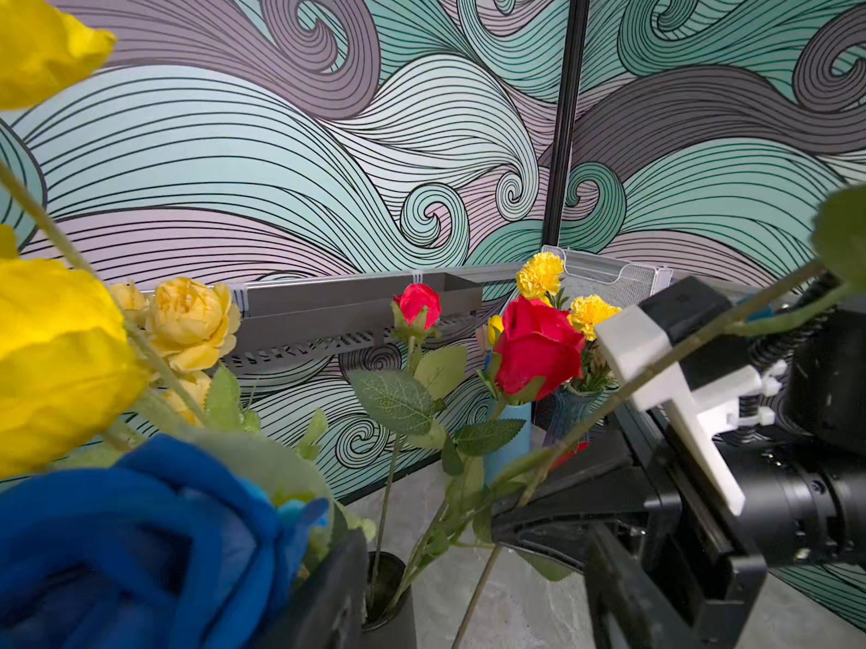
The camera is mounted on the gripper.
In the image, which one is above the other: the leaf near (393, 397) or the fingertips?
The leaf near (393, 397).

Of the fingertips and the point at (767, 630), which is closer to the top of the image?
The fingertips.

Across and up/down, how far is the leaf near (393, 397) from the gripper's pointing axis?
Left by 2.0 in and down by 1.8 in.

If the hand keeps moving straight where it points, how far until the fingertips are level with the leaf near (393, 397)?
4.7 in.

